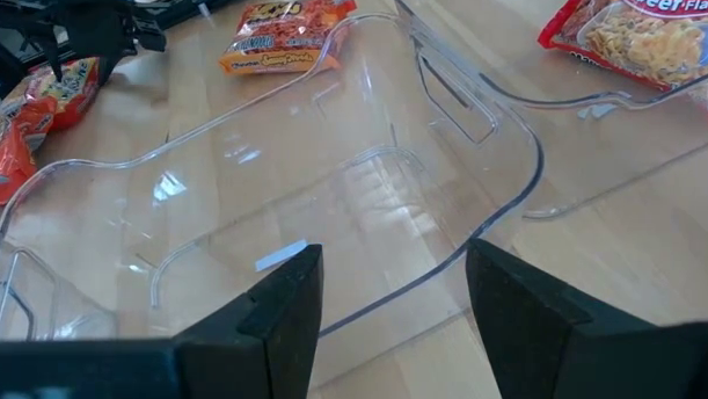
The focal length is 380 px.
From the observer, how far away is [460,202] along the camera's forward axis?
260 mm

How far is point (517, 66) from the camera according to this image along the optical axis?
326 millimetres

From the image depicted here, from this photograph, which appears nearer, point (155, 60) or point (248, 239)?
point (248, 239)

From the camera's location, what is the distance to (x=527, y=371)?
74 mm

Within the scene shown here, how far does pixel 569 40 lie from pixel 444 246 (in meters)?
0.203

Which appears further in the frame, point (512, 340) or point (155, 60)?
point (155, 60)

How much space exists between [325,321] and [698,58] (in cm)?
28.4

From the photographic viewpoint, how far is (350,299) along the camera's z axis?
23.8 centimetres

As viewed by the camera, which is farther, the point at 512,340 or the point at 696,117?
the point at 696,117

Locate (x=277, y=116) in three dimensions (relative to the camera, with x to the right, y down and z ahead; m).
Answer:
(-0.075, -0.081, 0.370)

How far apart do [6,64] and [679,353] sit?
763 mm

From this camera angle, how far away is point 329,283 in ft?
0.816

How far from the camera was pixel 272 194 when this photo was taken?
12.21 inches

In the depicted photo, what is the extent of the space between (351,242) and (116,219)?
0.230 meters

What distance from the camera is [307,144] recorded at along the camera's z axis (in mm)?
336

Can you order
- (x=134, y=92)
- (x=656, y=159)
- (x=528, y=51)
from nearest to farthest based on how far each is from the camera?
(x=656, y=159) < (x=528, y=51) < (x=134, y=92)

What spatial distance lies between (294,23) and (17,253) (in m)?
0.344

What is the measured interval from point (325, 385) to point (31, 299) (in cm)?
27.0

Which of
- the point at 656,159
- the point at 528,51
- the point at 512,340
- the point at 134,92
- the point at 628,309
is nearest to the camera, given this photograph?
the point at 512,340

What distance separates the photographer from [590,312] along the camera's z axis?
0.063 metres

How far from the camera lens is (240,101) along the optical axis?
0.404m

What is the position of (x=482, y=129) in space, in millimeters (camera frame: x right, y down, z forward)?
(63, -34, 183)

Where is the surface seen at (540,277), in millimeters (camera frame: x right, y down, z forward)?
(39, 17, 79)
